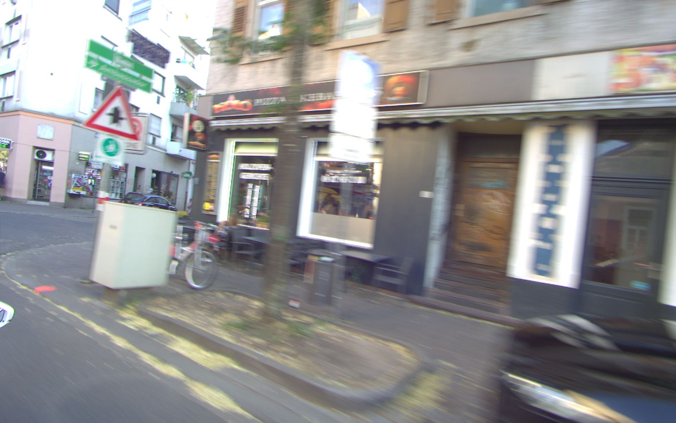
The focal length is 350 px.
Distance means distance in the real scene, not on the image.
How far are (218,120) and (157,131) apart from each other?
18.8 metres

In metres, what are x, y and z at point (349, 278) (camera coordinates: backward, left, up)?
(-7.32, -0.21, -1.17)

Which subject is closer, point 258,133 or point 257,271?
point 257,271

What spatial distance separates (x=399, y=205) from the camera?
6801mm

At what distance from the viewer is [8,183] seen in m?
17.9

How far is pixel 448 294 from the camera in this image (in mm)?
6320

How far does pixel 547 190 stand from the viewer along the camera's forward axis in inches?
220

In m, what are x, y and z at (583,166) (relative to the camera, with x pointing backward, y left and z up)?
(-5.38, -3.79, 0.82)

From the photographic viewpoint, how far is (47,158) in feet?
60.3

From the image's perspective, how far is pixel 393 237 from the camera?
22.4 feet

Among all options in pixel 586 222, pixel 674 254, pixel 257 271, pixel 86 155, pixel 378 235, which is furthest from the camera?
pixel 86 155

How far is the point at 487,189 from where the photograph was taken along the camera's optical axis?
23.3 ft

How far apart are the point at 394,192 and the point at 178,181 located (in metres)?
25.6

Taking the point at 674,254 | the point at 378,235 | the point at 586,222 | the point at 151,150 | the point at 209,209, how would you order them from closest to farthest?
the point at 674,254 < the point at 586,222 < the point at 378,235 < the point at 209,209 < the point at 151,150

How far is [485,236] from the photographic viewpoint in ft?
23.2

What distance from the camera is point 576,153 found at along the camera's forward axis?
17.8 feet

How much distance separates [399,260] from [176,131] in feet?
85.5

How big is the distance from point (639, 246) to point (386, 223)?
24.6ft

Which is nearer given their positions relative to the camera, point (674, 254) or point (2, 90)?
point (674, 254)

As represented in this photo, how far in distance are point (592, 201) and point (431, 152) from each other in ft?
8.82

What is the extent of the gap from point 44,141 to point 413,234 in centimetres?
2063

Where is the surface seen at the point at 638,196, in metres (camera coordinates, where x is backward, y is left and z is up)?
(-5.24, -4.51, 0.35)

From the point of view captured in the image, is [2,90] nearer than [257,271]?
No
